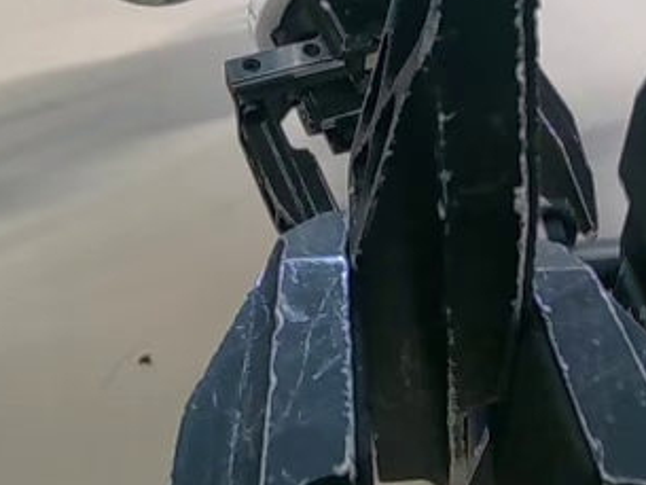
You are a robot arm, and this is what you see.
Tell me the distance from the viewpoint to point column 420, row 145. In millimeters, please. around 68 millimeters
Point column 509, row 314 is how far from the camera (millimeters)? around 71 millimeters
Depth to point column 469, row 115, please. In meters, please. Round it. around 0.06 meters
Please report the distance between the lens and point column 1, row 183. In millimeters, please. around 320 millimeters
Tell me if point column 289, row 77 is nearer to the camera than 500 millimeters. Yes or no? yes
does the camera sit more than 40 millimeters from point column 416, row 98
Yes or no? yes
